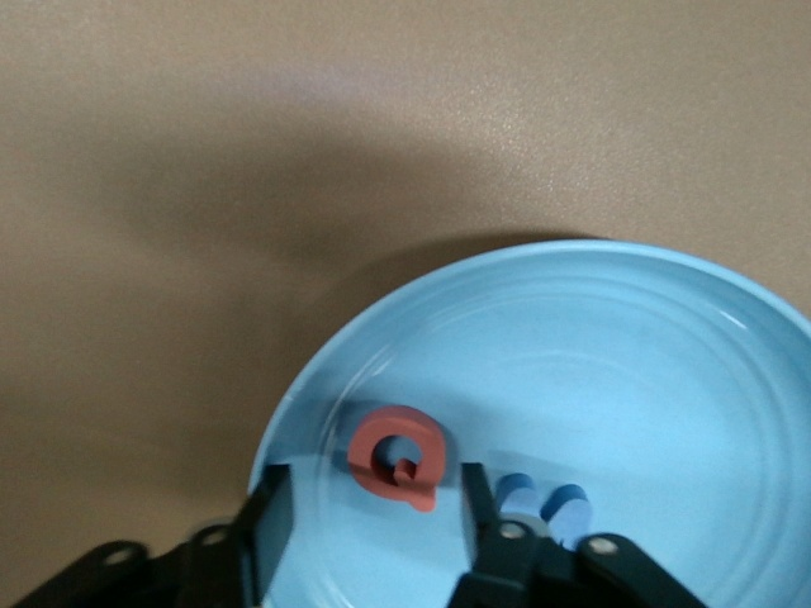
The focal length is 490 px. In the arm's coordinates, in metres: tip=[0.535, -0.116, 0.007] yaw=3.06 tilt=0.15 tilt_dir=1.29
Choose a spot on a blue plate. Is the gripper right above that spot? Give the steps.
Blue plate: pixel (629, 373)
Where the gripper would land: (375, 484)
Error right in the image: about 0.083 m
Error up in the image: about 0.037 m
Image right, in the arm's axes = (cos(yaw), sin(yaw)) = (cos(3.06), sin(3.06)) = (-0.997, 0.082)
Image up, in the arm's axes = (-sin(yaw), cos(yaw)) = (-0.082, -0.997)
Move = error right * image right + error up * image up = 0.083 * (-0.997, 0.082) + 0.037 * (-0.082, -0.997) = (-0.086, -0.030) m
Target = tip + move = (0.535, -0.116) + (-0.086, -0.030) = (0.449, -0.146) m
Length of the move = sqrt((-0.086)^2 + (-0.030)^2) = 0.091 m
Lined up (within 0.02 m)? 0.091 >= 0.02, so no
